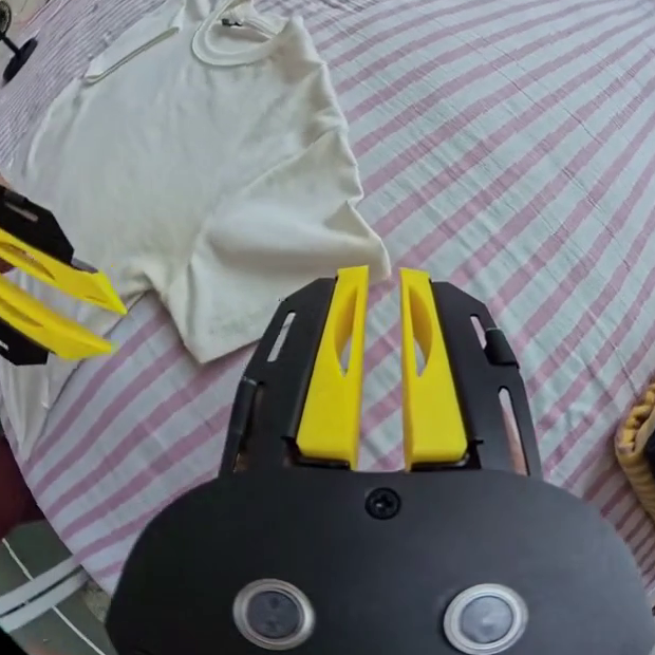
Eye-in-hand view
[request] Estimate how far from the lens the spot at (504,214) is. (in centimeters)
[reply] 20.6 centimeters
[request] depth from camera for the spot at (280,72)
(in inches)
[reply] 9.0 inches
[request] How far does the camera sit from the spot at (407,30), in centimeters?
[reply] 21.4 centimeters
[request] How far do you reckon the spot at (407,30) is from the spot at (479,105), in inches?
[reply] 5.4 inches
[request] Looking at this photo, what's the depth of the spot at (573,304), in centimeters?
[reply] 19.4 centimeters
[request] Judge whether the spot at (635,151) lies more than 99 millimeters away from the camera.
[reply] Yes
